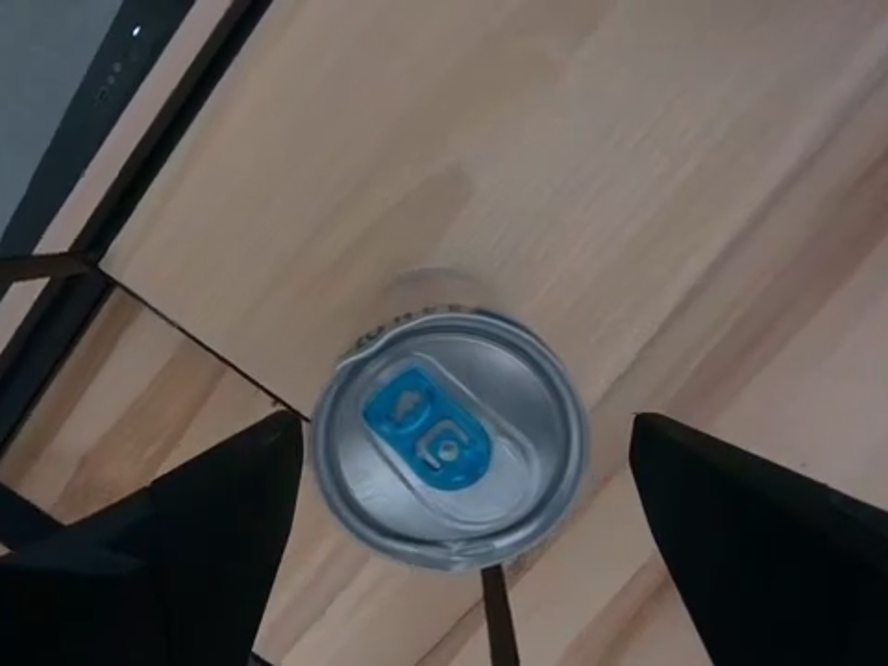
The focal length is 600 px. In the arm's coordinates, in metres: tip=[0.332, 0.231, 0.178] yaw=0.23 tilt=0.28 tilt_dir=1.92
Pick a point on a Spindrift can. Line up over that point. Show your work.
Spindrift can: pixel (448, 424)
Going straight down, the gripper lands at: (472, 435)
Offset right in the image ≈ -0.005 m
Offset up in the image ≈ 0.002 m
Image right, in the arm's axes = (cos(yaw), sin(yaw)) = (cos(0.23), sin(0.23)) = (0.974, 0.228)
Image up, in the arm's axes = (-sin(yaw), cos(yaw)) = (-0.228, 0.974)
Move = offset right × image right + offset up × image up = -0.005 × (0.974, 0.228) + 0.002 × (-0.228, 0.974) = (-0.005, 0.001) m
Goal = tip + move = (0.332, 0.231) + (-0.005, 0.001) = (0.327, 0.232) m
Distance to move = √((-0.005)² + 0.001²) = 0.005 m
Lined up to begin with (within 0.02 m)? 0.005 < 0.02, so yes
